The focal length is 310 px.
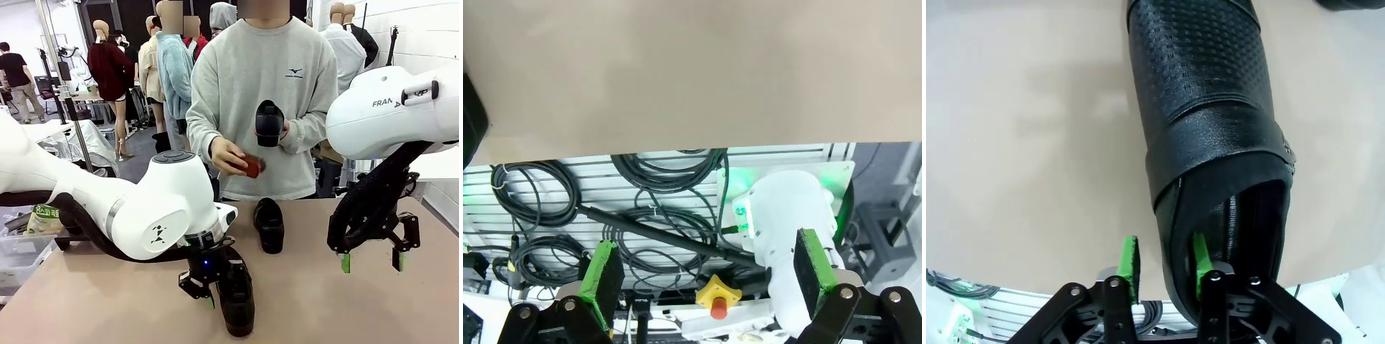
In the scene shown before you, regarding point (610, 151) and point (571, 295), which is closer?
point (571, 295)

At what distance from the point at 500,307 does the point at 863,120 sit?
1.058m

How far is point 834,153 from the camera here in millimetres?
483

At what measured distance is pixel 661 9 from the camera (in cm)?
21.2

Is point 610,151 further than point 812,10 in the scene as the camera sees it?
Yes

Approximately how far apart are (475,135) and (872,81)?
379 mm

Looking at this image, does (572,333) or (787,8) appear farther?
(787,8)

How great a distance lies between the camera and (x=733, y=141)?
294mm

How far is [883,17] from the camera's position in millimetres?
205

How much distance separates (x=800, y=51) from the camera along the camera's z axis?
0.233 metres

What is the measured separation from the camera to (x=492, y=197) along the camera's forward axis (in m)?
0.547

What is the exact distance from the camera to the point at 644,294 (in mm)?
753

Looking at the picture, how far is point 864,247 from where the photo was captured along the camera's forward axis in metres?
1.704

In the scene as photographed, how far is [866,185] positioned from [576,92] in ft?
5.557

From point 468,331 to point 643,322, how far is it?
2.216m

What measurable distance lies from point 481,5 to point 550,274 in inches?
27.08

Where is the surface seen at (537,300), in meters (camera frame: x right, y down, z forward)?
(-0.440, 0.360, 0.742)

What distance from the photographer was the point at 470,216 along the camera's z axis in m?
0.591

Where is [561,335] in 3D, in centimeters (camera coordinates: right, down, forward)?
(-4.4, 5.4, 8.6)

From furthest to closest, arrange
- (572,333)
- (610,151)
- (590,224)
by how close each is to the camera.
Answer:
(590,224), (610,151), (572,333)

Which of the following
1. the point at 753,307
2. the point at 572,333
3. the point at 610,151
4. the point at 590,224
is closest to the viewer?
the point at 572,333

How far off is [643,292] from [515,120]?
0.604 meters

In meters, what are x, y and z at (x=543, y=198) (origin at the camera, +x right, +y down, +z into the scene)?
(-0.286, 0.050, 0.547)
